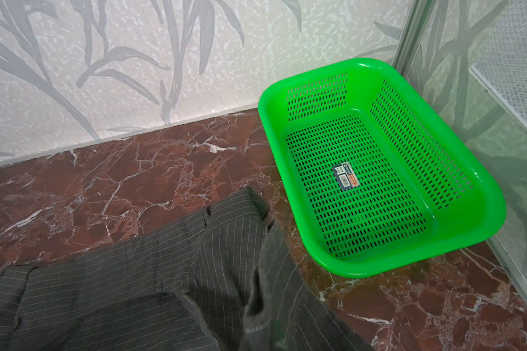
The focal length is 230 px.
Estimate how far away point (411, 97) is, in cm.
40.4
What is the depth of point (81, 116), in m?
0.599
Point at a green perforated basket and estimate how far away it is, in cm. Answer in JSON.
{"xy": [393, 195], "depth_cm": 42.2}
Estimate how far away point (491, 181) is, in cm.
31.2
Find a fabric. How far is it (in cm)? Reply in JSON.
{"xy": [175, 327], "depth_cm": 36.9}
